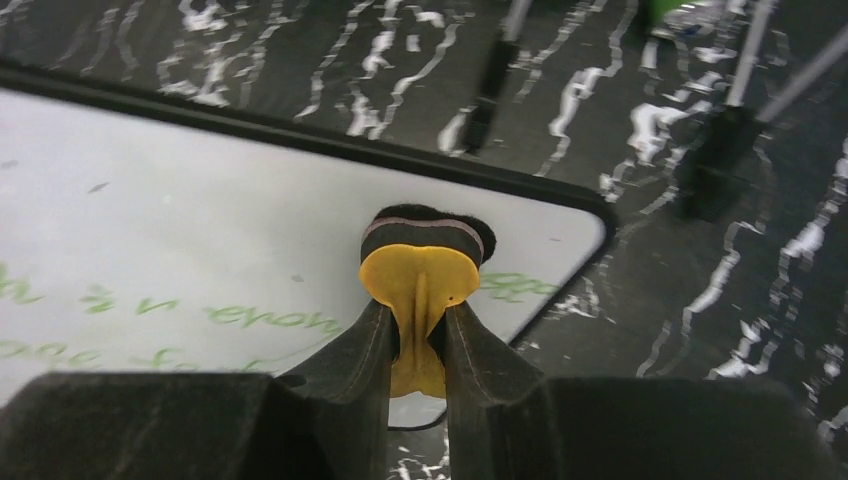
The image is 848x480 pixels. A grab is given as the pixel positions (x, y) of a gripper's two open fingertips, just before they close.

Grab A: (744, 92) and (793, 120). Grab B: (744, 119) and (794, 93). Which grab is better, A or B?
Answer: A

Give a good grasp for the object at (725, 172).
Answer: [[709, 97], [777, 129]]

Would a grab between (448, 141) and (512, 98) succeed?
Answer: Yes

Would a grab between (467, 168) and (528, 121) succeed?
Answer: No

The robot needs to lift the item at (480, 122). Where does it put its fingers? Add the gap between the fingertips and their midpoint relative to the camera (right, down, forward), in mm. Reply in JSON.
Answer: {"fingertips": [[457, 123], [508, 121]], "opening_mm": 32, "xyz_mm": [37, -77, 274]}

